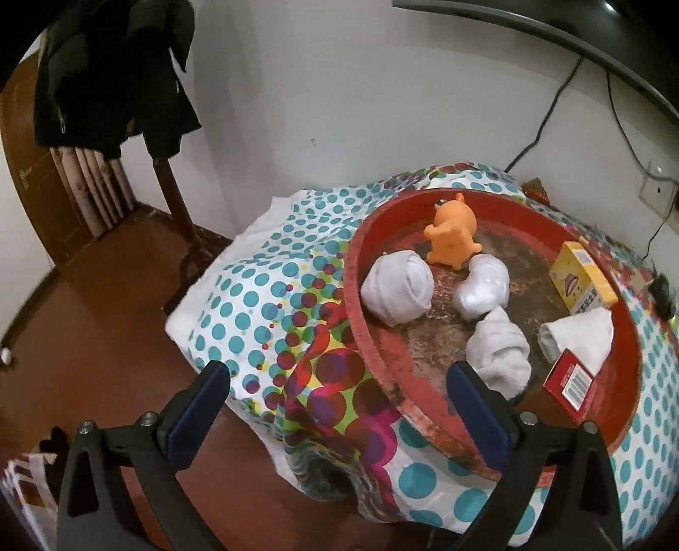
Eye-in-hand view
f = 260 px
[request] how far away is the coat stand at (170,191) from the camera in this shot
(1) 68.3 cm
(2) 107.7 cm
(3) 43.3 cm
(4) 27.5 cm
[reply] (1) 68.3 cm
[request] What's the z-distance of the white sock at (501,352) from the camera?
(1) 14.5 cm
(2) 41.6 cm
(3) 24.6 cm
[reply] (1) 14.5 cm
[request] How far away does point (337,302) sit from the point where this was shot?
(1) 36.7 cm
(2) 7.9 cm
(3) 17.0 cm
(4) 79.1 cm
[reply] (1) 36.7 cm
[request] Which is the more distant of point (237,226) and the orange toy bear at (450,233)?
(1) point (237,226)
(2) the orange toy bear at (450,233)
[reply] (1) point (237,226)
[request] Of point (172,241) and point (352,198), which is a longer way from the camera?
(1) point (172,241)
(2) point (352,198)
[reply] (1) point (172,241)
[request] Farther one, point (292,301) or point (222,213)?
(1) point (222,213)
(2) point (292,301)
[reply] (1) point (222,213)
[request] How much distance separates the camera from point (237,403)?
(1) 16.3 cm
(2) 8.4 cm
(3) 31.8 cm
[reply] (3) 31.8 cm
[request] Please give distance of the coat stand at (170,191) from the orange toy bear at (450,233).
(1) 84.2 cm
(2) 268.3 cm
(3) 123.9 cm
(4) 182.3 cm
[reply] (1) 84.2 cm
